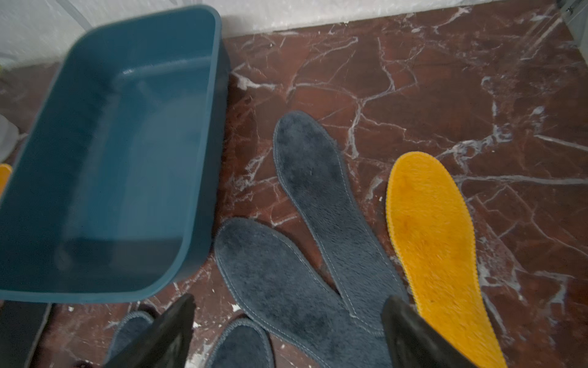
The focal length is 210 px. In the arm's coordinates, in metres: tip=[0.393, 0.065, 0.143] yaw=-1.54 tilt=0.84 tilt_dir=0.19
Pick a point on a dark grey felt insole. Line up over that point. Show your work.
Dark grey felt insole: at (282, 295)
Where the gripper would land: (309, 284)
Gap right in the picture ≈ -0.027 m
Gap up in the picture ≈ -0.010 m
Picture right, in the arm's axes = (cos(yaw), sin(yaw)) = (cos(-1.54), sin(-1.54)) = (0.031, -1.000)
Picture up, in the arm's axes = (-sin(yaw), cos(yaw)) = (1.000, 0.031)
Move = gap right × picture right + gap up × picture up = -0.027 × (0.031, -1.000) + (-0.010) × (1.000, 0.031) = (-0.011, 0.027) m
Goal = tip + move = (0.393, 0.065) + (-0.011, 0.027) = (0.382, 0.092) m
Length of the move = √((-0.011)² + 0.027²) = 0.029 m
Lined up already (within 0.02 m)? 0.029 ≥ 0.02, so no
